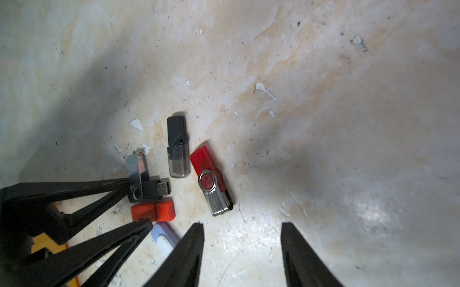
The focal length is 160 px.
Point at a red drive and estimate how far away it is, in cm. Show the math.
Pixel: (211, 182)
Endpoints: (199, 185), (222, 175)
Size in pixels = sqrt((222 - 199)^2 + (185 - 175)^2) = 25 px
Actual size: about 2.1 cm
Distance = focal length * actual size / size in pixels = 160 * 2.1 / 25 = 13.4 cm
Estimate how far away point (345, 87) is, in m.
0.106
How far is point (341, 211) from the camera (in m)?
0.108
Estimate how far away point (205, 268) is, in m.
0.149
